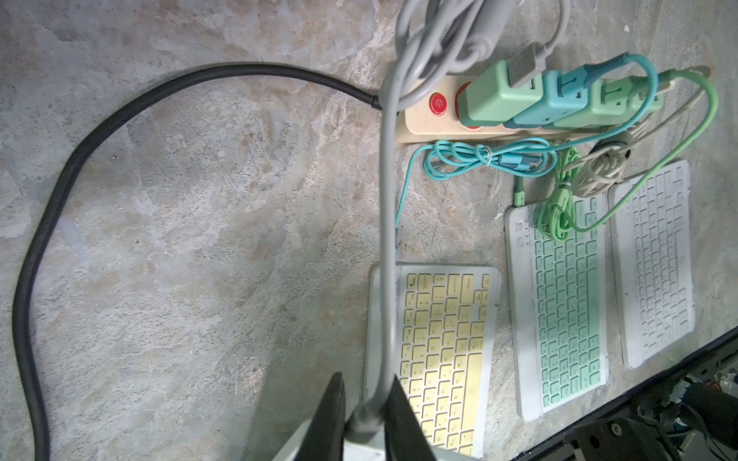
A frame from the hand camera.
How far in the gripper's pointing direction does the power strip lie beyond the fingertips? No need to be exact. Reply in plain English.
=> 176 mm.
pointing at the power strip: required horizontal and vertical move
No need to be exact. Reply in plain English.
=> 56 mm right and 70 mm up.
